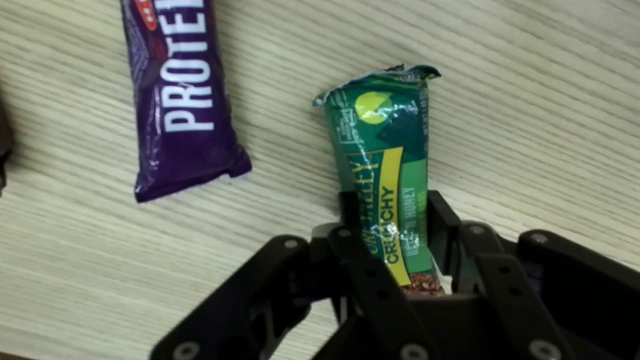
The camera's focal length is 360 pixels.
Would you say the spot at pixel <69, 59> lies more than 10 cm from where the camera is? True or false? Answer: True.
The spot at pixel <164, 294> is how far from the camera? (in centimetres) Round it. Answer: 19
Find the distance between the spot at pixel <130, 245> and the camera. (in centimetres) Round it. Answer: 18
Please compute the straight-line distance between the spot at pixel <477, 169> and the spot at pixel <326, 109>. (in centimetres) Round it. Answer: 8
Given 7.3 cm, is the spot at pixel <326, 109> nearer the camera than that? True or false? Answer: False.
